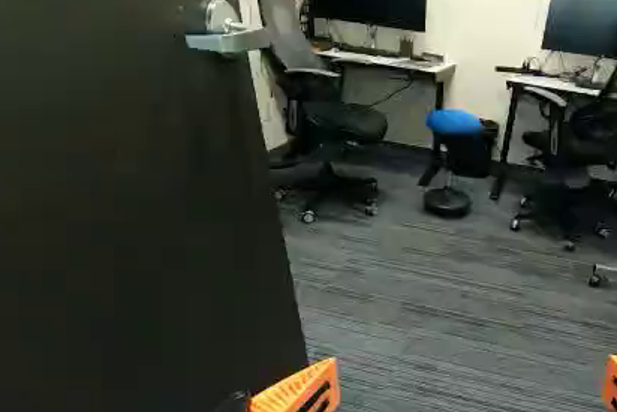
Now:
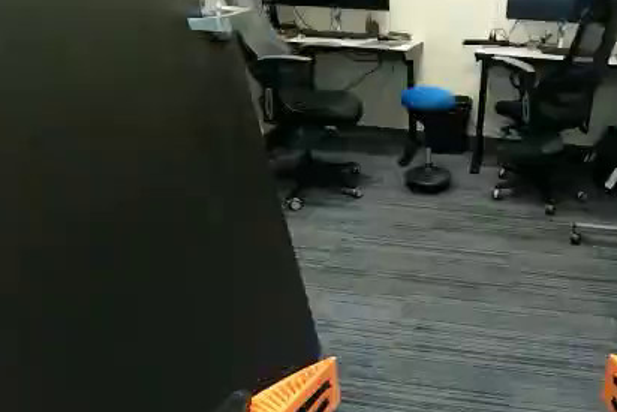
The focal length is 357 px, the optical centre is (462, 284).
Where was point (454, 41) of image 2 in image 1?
[487, 66]
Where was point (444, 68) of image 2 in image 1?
[474, 92]
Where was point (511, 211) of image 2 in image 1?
[529, 245]
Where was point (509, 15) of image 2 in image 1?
[545, 46]
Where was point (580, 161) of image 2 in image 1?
[604, 196]
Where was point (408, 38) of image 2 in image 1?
[440, 60]
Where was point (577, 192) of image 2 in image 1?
[599, 229]
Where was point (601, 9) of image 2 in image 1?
out of view
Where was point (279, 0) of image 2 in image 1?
[316, 13]
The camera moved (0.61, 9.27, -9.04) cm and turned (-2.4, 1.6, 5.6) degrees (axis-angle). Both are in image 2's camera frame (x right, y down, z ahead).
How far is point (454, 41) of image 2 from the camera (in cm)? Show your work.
Match in image 1: (487, 66)
Lens distortion: small
With the camera's turn undone = (487, 66) rotated by (2.4, -1.6, -5.6) degrees = (455, 44)
Disparity in y = 44 - 41 = 3 px, too small to triangulate
Estimated depth ~ 264.5 cm
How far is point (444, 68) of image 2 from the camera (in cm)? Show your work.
Match in image 1: (474, 92)
Lens distortion: small
With the camera's turn undone = (474, 92) rotated by (2.4, -1.6, -5.6) degrees = (444, 72)
Disparity in y = 72 - 68 = 4 px, too small to triangulate
Estimated depth ~ 276.7 cm
